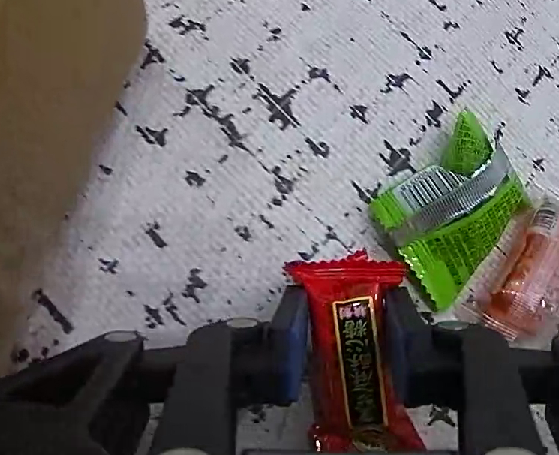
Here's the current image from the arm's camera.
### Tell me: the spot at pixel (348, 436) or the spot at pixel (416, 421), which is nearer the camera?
the spot at pixel (348, 436)

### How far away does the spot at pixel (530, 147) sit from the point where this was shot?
20 centimeters

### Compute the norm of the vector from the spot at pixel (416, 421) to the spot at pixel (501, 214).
7 centimeters

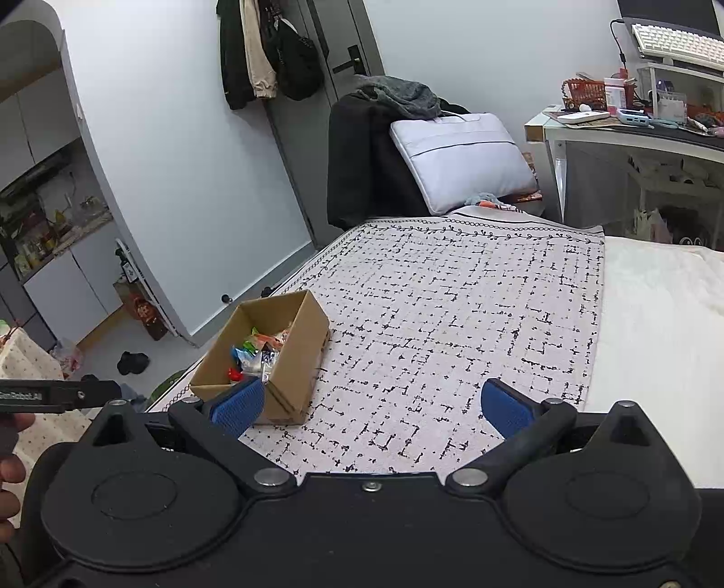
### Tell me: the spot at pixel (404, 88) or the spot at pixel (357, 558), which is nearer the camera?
the spot at pixel (357, 558)

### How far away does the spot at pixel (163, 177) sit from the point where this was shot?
125 centimeters

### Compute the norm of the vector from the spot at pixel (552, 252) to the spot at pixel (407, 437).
43 centimeters

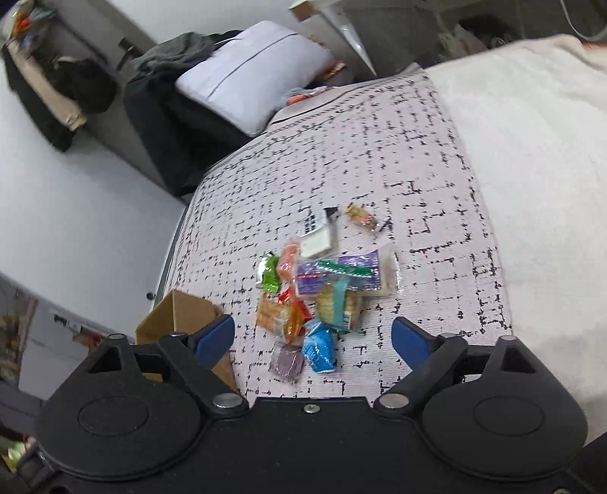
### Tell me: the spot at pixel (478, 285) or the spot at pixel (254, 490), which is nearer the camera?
the spot at pixel (254, 490)

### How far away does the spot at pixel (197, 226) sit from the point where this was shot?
63 centimeters

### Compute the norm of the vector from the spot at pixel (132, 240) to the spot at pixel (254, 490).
168 centimeters

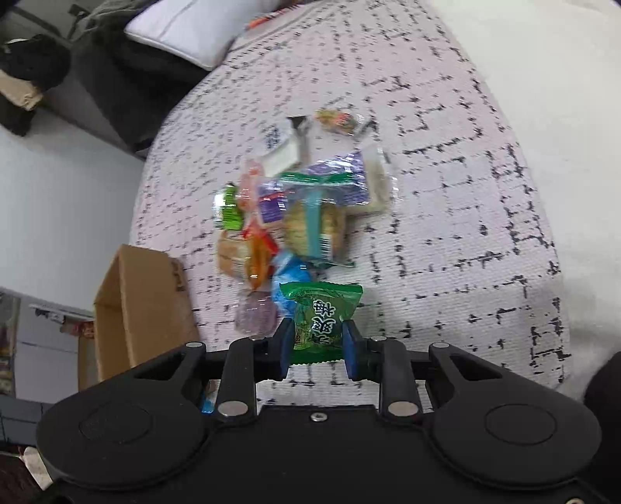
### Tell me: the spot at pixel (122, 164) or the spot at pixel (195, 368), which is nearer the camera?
the spot at pixel (195, 368)

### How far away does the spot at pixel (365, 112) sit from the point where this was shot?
26 centimeters

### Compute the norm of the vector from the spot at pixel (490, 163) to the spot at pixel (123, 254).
39 centimeters

